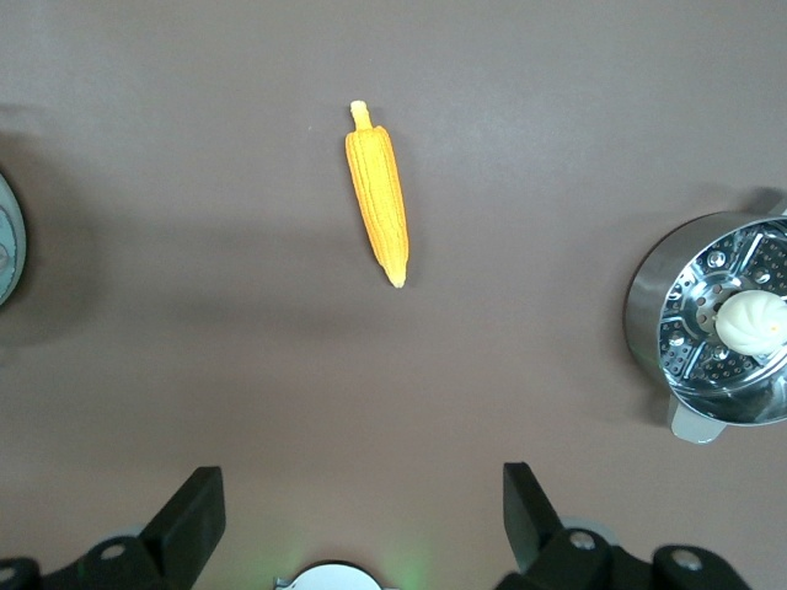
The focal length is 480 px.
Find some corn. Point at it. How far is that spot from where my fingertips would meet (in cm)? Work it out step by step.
Where the fingertips would meet: at (365, 470), depth ~ 16.4 cm
Corn: at (370, 150), depth ~ 50.7 cm
Forward = object depth - fingertip depth = 50.7 - 16.4 = 34.3 cm
Right of the fingertips ~ -1.7 cm
Down from the fingertips ~ -21.6 cm
Distance = sqrt(forward**2 + right**2 + down**2) = sqrt(34.3**2 + (-1.7)**2 + (-21.6)**2) = 40.6 cm
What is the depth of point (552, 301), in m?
0.585
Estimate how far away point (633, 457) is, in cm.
63.9
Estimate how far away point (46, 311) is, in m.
0.600
